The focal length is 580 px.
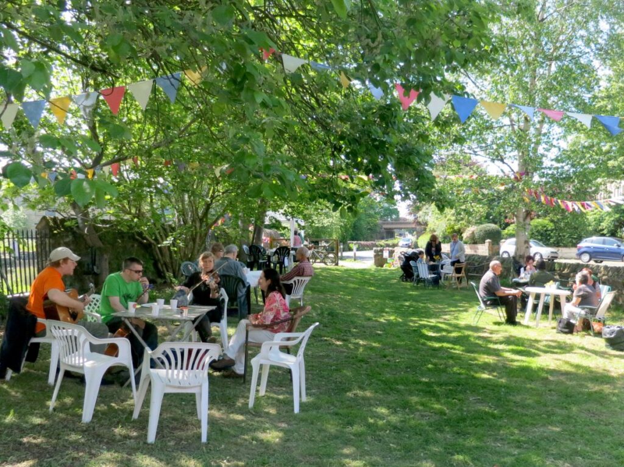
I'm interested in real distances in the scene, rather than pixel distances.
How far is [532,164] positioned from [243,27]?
39.0ft

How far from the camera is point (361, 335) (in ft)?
28.8

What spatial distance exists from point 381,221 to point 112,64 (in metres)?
71.7

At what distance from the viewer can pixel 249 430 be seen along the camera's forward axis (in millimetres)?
4438

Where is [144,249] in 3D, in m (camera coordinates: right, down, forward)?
(-3.81, 0.36, 13.12)

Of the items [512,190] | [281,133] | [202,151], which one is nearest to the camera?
[281,133]

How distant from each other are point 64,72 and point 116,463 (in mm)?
7897

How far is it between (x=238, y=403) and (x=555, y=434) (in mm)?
2616

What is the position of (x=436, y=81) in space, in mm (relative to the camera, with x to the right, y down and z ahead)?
(1132, -1391, 5262)

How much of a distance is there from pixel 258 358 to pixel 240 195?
5.22 meters

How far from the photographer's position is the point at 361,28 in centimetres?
488

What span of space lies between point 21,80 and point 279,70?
10.9 ft

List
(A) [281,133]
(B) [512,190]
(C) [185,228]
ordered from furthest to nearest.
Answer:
(B) [512,190] > (C) [185,228] > (A) [281,133]

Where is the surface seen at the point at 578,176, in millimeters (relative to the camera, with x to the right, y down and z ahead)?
(6639, -1426, 14352)

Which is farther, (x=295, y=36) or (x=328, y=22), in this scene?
(x=295, y=36)

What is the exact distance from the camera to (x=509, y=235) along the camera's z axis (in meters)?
34.7

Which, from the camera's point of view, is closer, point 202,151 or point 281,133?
point 281,133

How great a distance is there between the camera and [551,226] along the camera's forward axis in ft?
68.6

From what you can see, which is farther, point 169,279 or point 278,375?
point 169,279

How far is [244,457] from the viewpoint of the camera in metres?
3.90

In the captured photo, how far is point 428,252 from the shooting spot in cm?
1620

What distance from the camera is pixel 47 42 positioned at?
548 centimetres

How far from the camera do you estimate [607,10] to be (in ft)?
48.2
